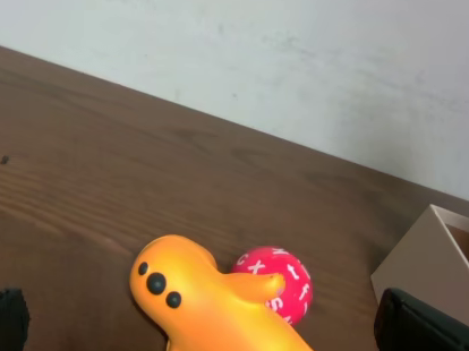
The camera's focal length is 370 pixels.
Input: Could you tell me how far to the left or right the red ball @ [296, 293] is from the fingers? Round it. Tell me briefly.
Output: For the red ball @ [296, 293]: 7 cm to the right.
Input: Does the TCP fall short of the red ball @ [296, 293] after 5 cm along its heading?
Output: yes
